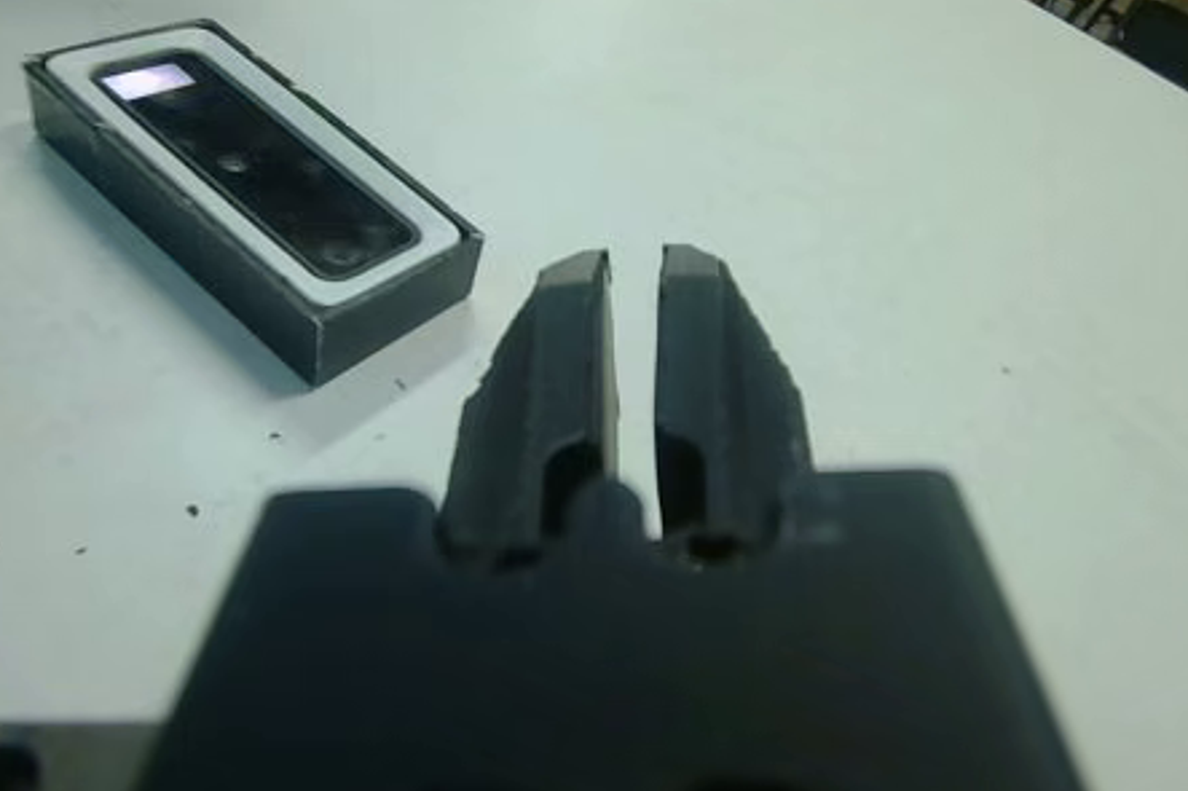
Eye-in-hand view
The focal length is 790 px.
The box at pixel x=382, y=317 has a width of 5.3 cm.
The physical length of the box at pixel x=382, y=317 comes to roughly 10.7 cm.
